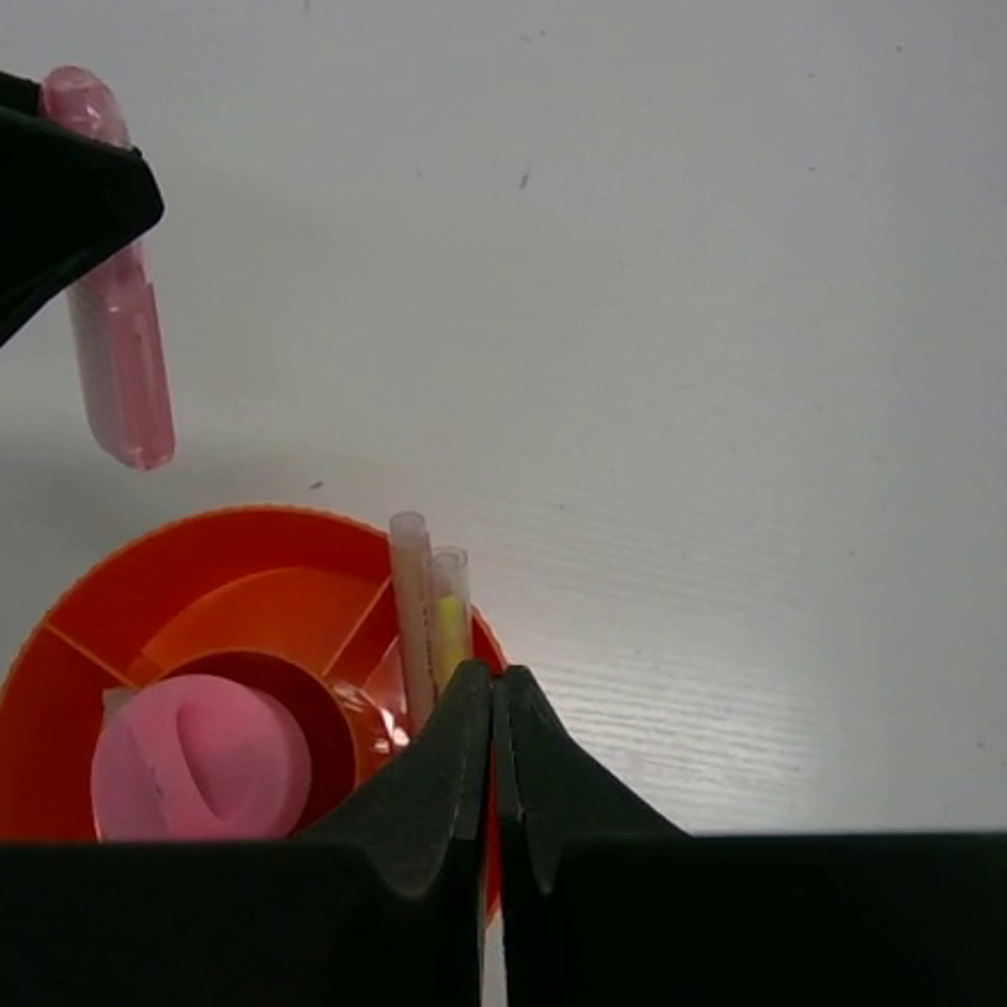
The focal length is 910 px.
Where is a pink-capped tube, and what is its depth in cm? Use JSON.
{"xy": [111, 306], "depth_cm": 18.4}
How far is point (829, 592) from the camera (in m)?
0.357
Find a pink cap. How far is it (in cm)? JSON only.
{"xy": [198, 755], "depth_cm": 18.1}
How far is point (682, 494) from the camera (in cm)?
36.5
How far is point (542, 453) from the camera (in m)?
0.367
